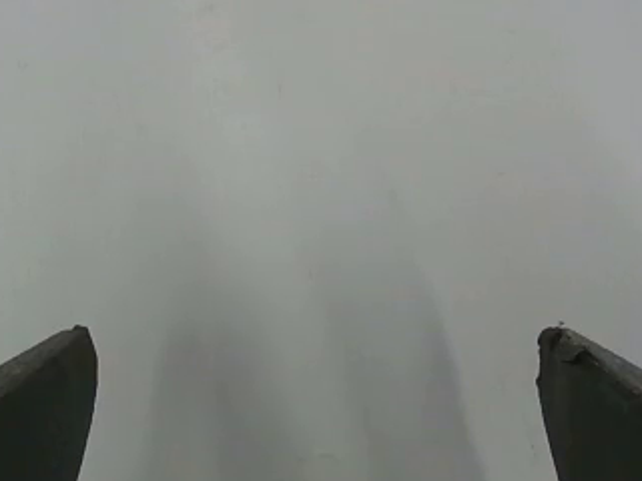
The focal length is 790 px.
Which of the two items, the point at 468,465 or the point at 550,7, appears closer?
the point at 468,465

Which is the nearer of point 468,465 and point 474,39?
point 468,465

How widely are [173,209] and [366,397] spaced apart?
0.226 feet

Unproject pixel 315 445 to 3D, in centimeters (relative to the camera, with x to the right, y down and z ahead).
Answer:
(-0.1, 4.9, 18.5)

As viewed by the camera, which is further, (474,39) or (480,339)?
(474,39)

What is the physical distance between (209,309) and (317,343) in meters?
0.028

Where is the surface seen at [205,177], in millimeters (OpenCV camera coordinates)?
(-31, -17, 208)

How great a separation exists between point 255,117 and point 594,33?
11.1 cm

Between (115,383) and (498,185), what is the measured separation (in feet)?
0.377

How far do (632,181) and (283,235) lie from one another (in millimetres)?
103

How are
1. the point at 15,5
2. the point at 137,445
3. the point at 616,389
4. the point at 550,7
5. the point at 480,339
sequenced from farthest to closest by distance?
the point at 550,7, the point at 15,5, the point at 480,339, the point at 137,445, the point at 616,389

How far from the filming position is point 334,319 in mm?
197

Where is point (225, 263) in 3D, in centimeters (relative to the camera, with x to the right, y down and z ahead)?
(-2.4, 0.6, 20.0)

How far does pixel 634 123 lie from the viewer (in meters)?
0.233

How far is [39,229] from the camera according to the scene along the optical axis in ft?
0.646

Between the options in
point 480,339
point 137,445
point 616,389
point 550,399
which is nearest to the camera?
point 616,389

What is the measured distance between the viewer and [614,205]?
0.221m

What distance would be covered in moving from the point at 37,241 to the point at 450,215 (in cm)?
10.8

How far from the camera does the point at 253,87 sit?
0.221 meters

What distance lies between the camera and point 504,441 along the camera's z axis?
0.191m

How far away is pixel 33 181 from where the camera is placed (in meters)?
0.201

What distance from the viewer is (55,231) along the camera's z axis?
19.7cm

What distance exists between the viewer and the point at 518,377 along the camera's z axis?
198mm
